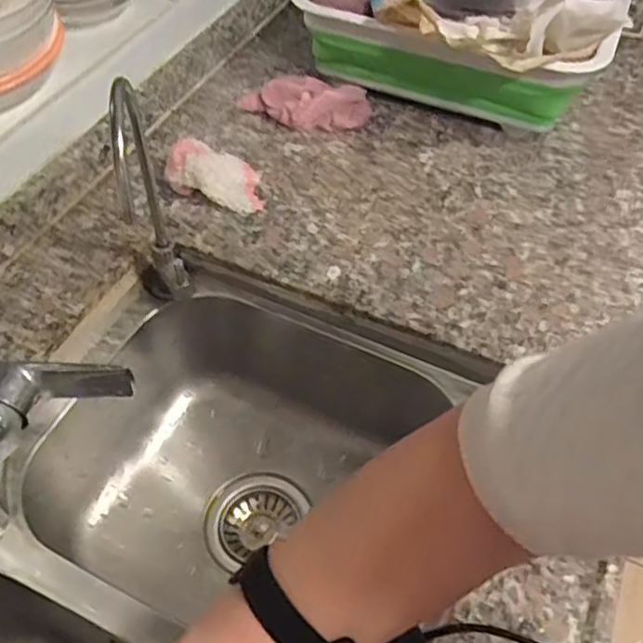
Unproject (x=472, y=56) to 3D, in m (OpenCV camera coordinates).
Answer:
(0.161, -0.283, 0.723)

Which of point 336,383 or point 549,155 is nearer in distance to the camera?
point 336,383

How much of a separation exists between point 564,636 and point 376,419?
0.287 m

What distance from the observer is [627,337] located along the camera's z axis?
260mm

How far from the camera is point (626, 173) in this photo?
78.7 centimetres

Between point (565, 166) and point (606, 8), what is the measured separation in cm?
16.8

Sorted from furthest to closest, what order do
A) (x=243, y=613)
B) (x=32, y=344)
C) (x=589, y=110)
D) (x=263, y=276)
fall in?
(x=589, y=110) > (x=263, y=276) > (x=32, y=344) > (x=243, y=613)

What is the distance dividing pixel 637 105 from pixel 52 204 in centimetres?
74.1

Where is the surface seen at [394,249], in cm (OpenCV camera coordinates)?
(7.4, -7.3, 69.0)

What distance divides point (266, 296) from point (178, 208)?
144 millimetres

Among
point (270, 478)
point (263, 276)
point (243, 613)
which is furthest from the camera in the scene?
point (270, 478)

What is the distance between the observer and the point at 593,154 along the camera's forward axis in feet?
2.644

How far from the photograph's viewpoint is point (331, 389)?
2.304 ft

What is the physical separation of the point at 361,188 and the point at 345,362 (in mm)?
207

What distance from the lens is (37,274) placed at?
25.74 inches

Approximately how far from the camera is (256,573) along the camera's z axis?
339mm

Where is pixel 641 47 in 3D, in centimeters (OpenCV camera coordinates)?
(46.6, -39.8, 98.8)

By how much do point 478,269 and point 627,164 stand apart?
274 mm

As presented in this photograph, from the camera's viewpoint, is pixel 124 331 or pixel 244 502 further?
pixel 244 502

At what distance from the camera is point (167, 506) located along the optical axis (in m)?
0.695

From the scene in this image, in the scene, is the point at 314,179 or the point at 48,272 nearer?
the point at 48,272

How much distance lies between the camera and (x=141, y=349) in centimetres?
70.9

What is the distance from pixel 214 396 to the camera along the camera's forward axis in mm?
776
